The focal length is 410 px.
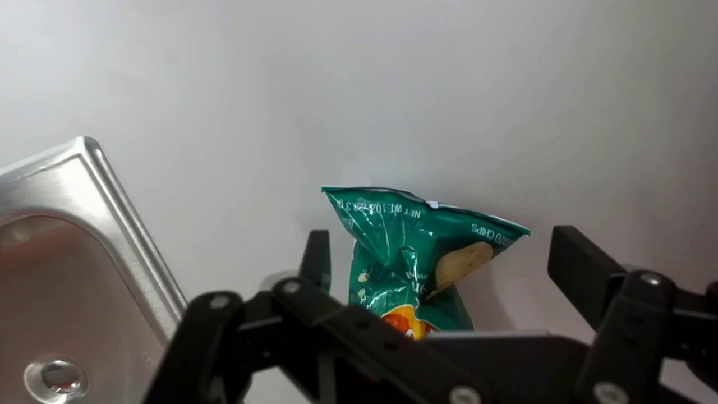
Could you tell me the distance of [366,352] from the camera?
8.3 cm

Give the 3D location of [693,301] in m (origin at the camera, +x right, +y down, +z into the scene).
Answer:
(0.090, 0.028, 0.112)

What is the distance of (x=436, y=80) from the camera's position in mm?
280

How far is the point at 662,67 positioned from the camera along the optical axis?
0.287m

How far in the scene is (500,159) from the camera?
0.298 metres

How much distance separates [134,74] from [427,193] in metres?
0.215

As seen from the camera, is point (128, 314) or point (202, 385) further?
point (128, 314)

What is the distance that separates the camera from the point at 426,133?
11.41 inches

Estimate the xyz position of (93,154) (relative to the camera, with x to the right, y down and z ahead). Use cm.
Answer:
(-18.4, -3.0, 28.0)

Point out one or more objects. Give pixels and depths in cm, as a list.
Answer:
- snack pack (404,246): 23.6 cm

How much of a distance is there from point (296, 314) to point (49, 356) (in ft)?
1.088

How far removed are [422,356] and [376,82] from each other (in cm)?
22.7

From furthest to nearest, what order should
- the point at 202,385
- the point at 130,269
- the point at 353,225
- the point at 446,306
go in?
the point at 130,269 > the point at 446,306 > the point at 353,225 > the point at 202,385

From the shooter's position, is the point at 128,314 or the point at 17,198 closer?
the point at 17,198

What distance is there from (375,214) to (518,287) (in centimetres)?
15.4

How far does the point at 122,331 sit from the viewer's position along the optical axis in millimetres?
319

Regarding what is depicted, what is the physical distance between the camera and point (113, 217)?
11.52 inches

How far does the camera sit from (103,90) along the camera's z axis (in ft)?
0.889
